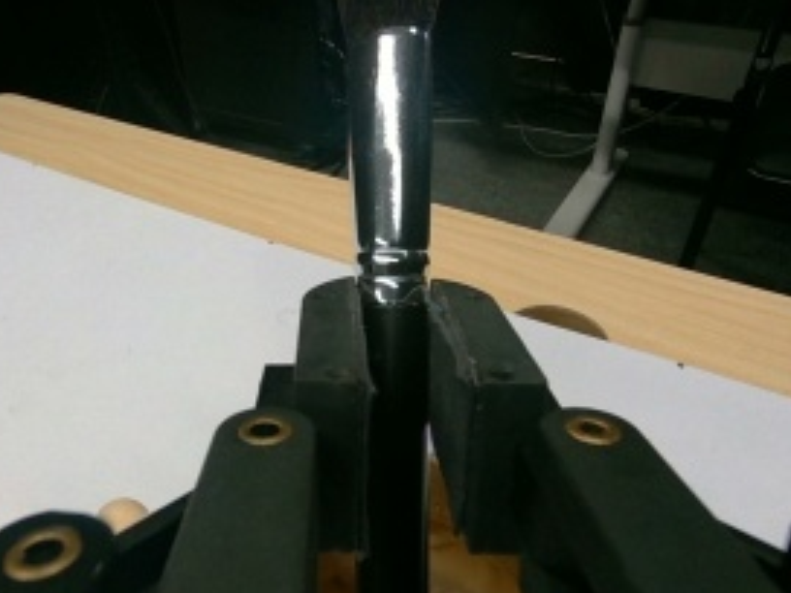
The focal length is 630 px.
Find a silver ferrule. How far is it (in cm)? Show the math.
Location: (388, 56)
Edges: (391, 30), (391, 303)
Span in pixels = 303 - 30 = 273 px
Real span ~ 3.7 cm
Depth = focal length * real span / span in pixels = 630 * 3.7 / 273 = 8.5 cm
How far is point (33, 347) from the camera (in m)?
0.285
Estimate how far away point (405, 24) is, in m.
0.086
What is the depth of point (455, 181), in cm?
167.4
